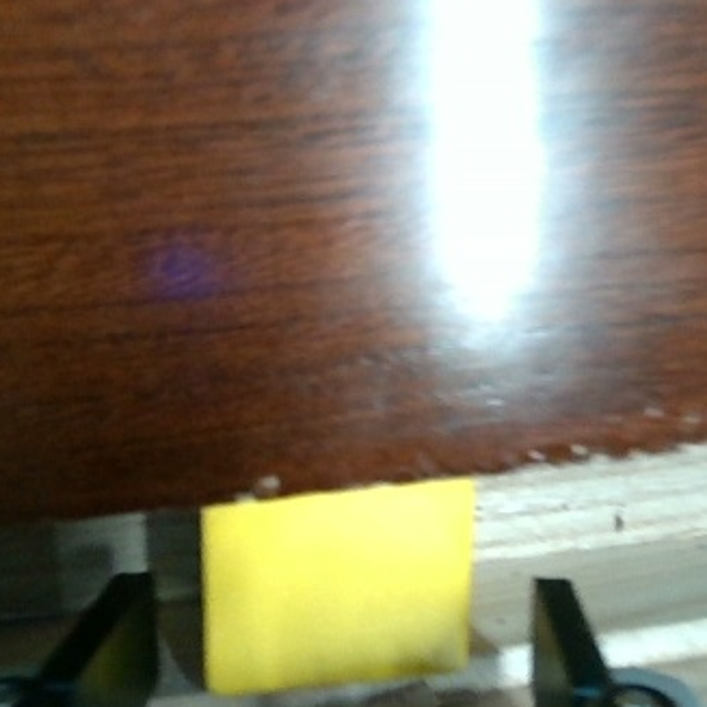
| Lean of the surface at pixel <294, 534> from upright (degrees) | 84 |
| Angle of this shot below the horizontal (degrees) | 78 |
